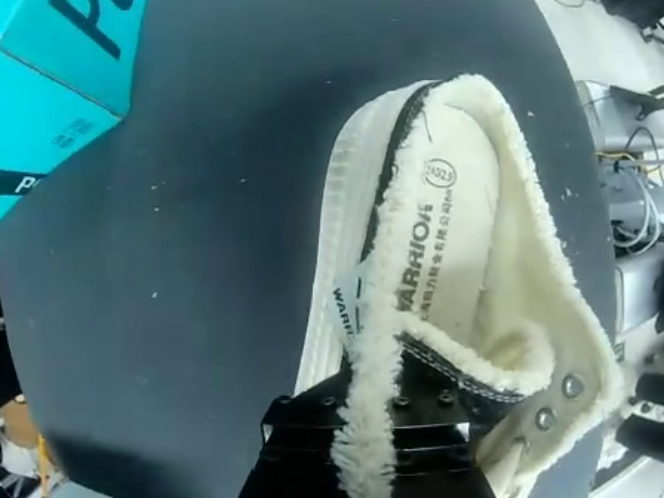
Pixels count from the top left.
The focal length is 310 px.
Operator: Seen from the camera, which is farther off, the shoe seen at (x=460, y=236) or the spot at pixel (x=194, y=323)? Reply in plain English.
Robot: That would be the spot at pixel (x=194, y=323).
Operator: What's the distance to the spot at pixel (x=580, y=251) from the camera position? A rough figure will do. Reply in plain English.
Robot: It's roughly 193 mm from the lens.
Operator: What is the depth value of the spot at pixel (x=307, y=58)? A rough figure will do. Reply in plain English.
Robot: Somewhere near 202 mm.
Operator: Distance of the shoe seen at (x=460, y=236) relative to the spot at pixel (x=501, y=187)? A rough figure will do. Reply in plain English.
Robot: Estimated: 35 mm.
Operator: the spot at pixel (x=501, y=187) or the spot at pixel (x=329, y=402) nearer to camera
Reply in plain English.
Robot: The spot at pixel (x=329, y=402) is in front.
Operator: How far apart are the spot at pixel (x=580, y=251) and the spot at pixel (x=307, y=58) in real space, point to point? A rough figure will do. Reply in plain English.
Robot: Roughly 261 mm in a straight line.
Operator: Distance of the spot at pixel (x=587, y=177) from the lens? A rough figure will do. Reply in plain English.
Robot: 192 mm from the camera.
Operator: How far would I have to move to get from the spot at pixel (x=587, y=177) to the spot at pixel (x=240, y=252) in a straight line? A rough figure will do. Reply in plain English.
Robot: Straight line: 281 mm.
